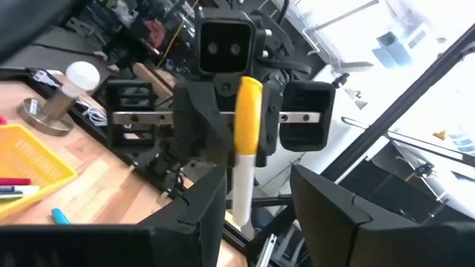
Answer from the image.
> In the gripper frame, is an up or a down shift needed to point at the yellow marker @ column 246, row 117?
It's up.
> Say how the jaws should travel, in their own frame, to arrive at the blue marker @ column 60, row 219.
The gripper should go 26.5 cm to the left, 17.1 cm down and 17.9 cm forward.
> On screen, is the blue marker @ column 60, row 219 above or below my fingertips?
The blue marker @ column 60, row 219 appears below the fingertips in the camera image.
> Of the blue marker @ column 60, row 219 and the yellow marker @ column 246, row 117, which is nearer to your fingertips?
I'd say the yellow marker.
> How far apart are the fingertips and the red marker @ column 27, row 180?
Close to 39.6 cm.
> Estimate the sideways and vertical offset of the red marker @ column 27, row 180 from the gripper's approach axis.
To line the gripper up with the red marker @ column 27, row 180 in its own frame, it should move 31.7 cm to the left and 12.3 cm down.
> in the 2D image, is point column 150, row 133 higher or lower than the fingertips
Point column 150, row 133 is higher in the 2D image.
